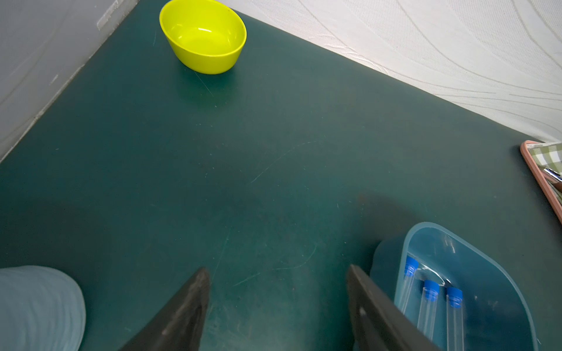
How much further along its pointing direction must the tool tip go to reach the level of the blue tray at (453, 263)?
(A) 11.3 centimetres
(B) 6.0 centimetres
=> (A) 11.3 centimetres
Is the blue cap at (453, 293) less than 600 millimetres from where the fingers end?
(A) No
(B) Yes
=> (B) Yes
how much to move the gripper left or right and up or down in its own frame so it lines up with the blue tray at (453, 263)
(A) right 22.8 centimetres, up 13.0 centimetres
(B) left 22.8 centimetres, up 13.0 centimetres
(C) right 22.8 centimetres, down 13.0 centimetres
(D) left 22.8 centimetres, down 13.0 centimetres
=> (C) right 22.8 centimetres, down 13.0 centimetres
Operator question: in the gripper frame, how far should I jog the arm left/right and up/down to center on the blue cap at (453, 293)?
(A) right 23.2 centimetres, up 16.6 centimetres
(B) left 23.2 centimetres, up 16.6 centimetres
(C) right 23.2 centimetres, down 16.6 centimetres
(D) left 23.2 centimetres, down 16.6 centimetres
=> (C) right 23.2 centimetres, down 16.6 centimetres
